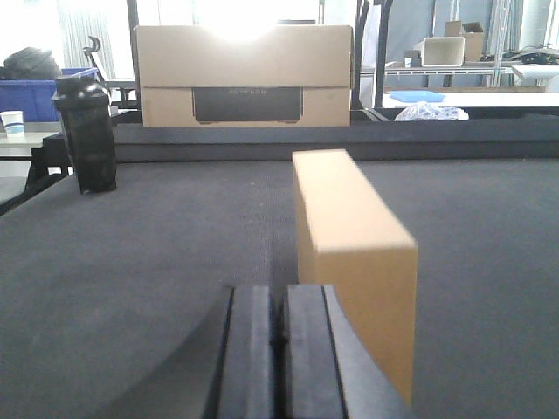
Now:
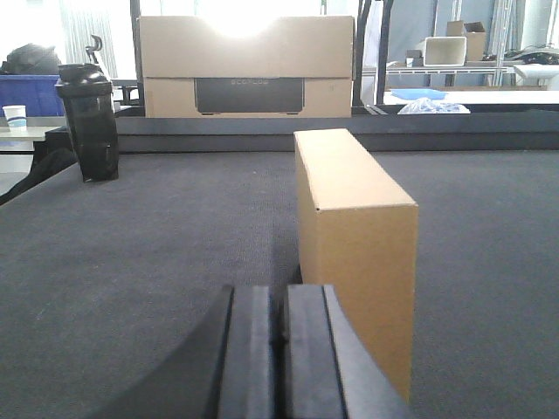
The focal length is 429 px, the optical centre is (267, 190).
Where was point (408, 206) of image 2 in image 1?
[407, 248]
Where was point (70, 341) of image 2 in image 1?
[67, 368]
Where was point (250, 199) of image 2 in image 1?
[248, 212]
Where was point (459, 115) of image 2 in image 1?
[458, 122]
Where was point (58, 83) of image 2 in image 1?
[55, 96]
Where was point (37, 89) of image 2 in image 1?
[34, 94]
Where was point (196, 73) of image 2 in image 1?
[193, 83]
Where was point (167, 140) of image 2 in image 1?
[165, 149]
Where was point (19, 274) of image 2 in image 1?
[16, 294]
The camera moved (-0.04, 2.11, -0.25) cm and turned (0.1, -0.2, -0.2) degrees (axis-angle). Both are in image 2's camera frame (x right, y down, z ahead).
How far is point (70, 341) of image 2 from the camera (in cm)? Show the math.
Match in image 1: (67, 368)
Lens distortion: small
Corrected for the turn = (67, 368) rotated by (-0.1, 0.2, 0.2) degrees = (68, 368)
Disparity in y = 368 − 341 = 27 px
Pixels from centre = 368 − 190 = 178 px
Depth = (focal length × move down − pixels from centre × move ahead) / disparity = (429 × 2.11 − 178 × (-0.25)) / 27 = (905.19 − (-44.5)) / 27 = 949.69 / 27 = 35.2 cm
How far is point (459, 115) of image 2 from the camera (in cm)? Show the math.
Match in image 1: (458, 122)
Lens distortion: small
Corrected for the turn = (458, 122) rotated by (-0.1, 0.2, 0.2) degrees = (460, 123)
Disparity in y = 123 − 115 = 8 px, too small to triangulate
Depth by eye ≈ 97.2 cm
